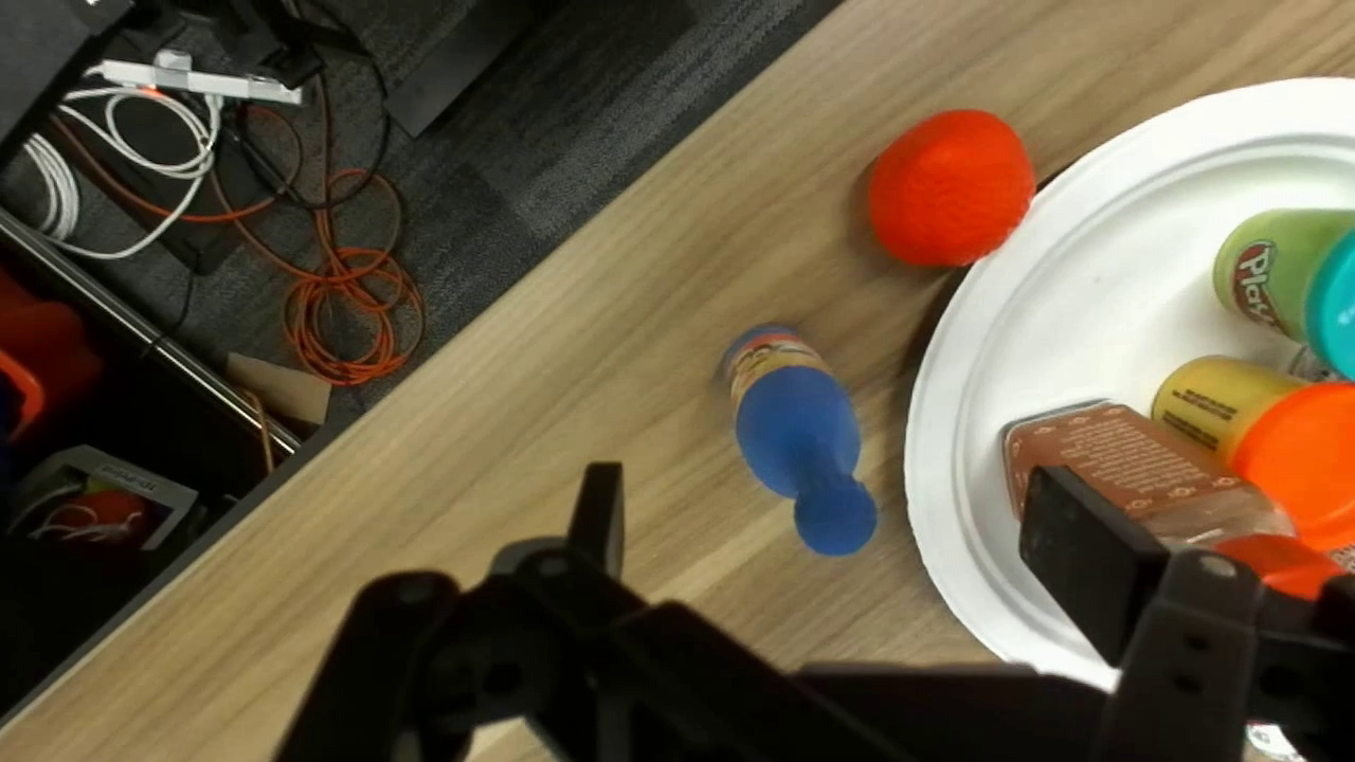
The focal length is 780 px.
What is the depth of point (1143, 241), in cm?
25.5
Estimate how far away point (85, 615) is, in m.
0.915
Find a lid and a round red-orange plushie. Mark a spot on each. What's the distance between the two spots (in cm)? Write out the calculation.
Lid: at (1296, 448), depth ≈ 22.1 cm
Round red-orange plushie: at (953, 181), depth ≈ 20.6 cm
Gap across the image ≈ 12.5 cm
Depth gap = 22.1 − 20.6 = 1.5 cm
Straight-line distance = √(gap across the image² + depth gap²) = √(12.5² + 1.5²) = 12.6 cm
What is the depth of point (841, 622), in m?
0.300
